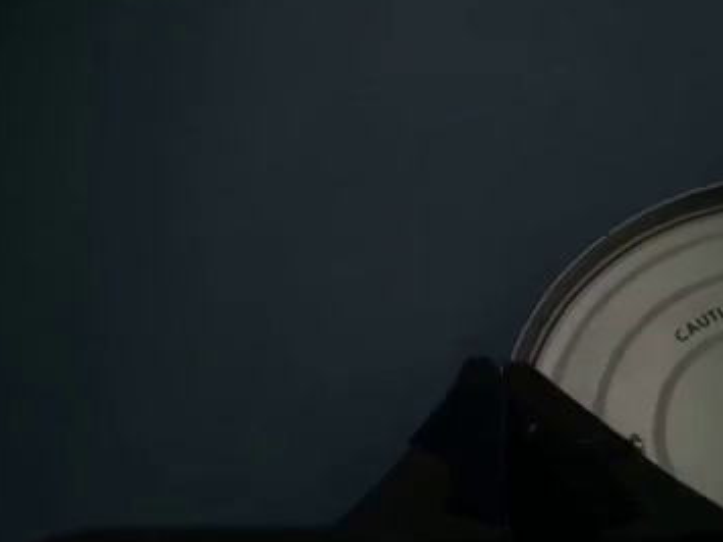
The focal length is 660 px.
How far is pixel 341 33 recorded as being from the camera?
0.496ft

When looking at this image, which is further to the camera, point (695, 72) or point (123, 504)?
point (695, 72)

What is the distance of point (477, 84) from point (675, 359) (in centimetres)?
7.6

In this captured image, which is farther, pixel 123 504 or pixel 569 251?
pixel 569 251

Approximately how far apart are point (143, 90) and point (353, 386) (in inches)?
2.86

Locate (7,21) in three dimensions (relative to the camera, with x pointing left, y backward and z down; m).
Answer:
(0.069, -0.141, -0.049)

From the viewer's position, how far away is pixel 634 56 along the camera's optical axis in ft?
0.528

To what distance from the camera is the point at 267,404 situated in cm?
11.6

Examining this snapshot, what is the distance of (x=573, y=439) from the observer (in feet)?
0.242

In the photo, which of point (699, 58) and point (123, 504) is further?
point (699, 58)

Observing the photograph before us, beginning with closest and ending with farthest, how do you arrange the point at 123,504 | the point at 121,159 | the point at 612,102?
the point at 123,504 < the point at 121,159 < the point at 612,102

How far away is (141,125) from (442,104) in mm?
62

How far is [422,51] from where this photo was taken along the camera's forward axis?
0.499ft

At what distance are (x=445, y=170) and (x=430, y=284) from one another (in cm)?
2.7

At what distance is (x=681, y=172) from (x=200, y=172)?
0.107m

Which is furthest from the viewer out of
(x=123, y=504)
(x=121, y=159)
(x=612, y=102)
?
(x=612, y=102)

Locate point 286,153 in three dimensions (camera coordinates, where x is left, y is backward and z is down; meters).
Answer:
(0.015, -0.136, -0.023)

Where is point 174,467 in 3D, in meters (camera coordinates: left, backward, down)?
(0.030, -0.110, 0.032)

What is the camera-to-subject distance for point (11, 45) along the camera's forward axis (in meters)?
0.139

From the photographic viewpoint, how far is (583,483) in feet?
0.209

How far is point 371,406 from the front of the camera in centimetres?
11.7

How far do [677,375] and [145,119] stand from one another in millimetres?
112

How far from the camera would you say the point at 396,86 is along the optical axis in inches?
5.79
